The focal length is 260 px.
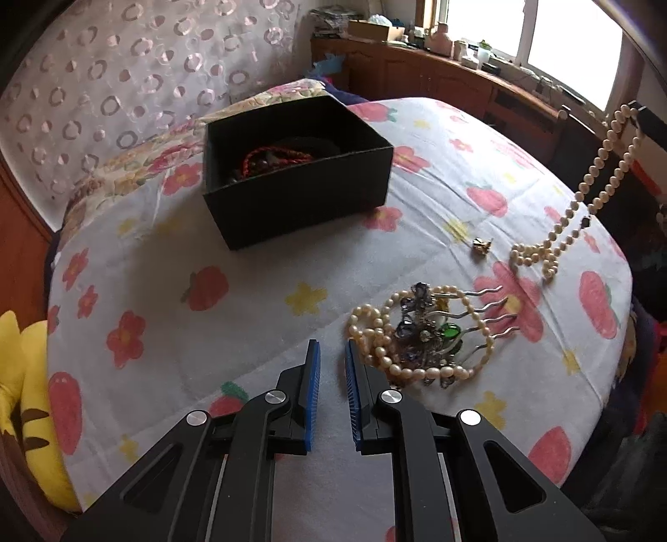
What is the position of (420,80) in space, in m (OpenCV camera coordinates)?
(0.501, -1.170, 1.065)

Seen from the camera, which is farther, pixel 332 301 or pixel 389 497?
pixel 332 301

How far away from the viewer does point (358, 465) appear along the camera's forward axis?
110mm

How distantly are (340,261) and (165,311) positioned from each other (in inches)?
5.17

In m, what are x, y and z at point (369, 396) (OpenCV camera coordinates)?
(0.013, 0.039, 0.083)

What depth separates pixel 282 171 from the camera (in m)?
0.139

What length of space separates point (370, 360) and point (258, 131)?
0.228m

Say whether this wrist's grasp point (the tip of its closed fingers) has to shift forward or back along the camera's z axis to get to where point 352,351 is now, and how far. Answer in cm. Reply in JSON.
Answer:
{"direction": "back", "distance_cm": 1.9}

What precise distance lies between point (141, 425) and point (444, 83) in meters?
1.625

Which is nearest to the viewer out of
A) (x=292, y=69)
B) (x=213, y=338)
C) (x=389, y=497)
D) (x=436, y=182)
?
(x=389, y=497)

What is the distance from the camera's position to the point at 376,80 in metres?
1.284

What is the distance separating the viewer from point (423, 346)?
13.2 centimetres

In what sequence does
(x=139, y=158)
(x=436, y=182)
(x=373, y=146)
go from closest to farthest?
(x=373, y=146)
(x=436, y=182)
(x=139, y=158)

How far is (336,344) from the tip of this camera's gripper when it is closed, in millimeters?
15

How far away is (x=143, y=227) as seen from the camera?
199 mm

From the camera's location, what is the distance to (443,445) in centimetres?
6.4

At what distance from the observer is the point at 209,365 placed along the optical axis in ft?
0.450

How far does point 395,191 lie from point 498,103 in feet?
4.105

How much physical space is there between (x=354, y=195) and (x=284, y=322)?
10.1 cm

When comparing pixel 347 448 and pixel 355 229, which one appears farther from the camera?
pixel 355 229

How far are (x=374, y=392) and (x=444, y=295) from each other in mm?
87

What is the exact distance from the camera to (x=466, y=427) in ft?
0.200

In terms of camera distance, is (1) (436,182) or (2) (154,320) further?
(1) (436,182)

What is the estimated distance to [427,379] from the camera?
130 millimetres

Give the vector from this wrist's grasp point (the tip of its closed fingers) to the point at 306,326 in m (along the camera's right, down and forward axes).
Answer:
(-0.016, -0.009, 0.020)

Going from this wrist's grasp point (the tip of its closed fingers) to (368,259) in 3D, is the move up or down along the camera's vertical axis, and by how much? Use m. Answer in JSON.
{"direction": "up", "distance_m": 0.051}

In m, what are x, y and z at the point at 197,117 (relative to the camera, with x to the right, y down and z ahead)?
(-1.008, -1.239, 1.415)
